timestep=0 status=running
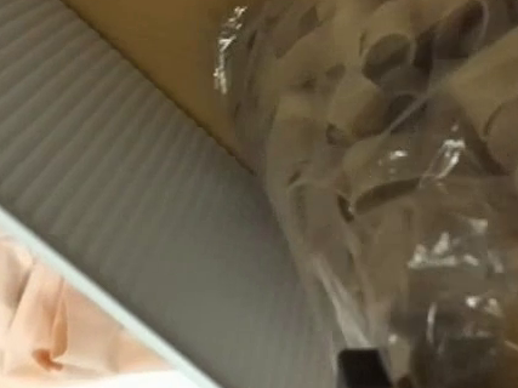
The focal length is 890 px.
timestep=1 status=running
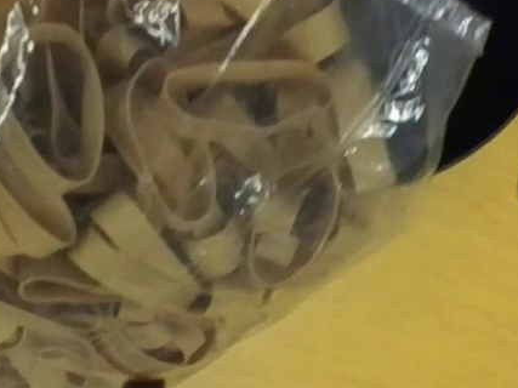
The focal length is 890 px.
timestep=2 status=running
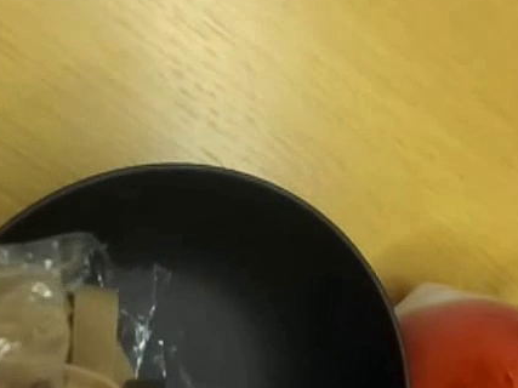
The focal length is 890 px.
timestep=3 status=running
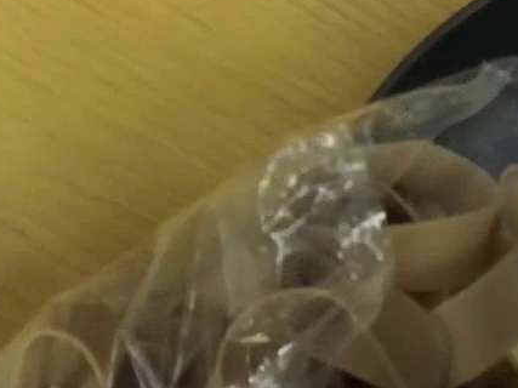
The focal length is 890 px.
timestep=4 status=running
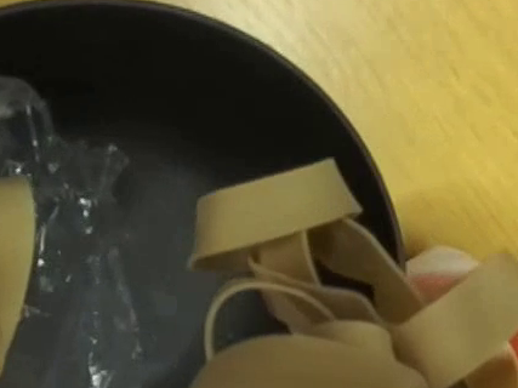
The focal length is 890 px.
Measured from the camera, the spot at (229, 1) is 284 mm away.
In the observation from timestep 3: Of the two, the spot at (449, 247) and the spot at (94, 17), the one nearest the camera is the spot at (449, 247).
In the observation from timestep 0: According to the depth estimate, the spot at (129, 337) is 388 mm from the camera.
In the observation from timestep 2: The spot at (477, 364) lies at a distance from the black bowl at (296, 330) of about 69 mm.
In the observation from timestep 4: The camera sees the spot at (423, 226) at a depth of 322 mm.
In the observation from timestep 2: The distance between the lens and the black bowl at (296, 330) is 343 mm.
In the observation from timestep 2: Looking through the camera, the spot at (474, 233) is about 390 mm away.
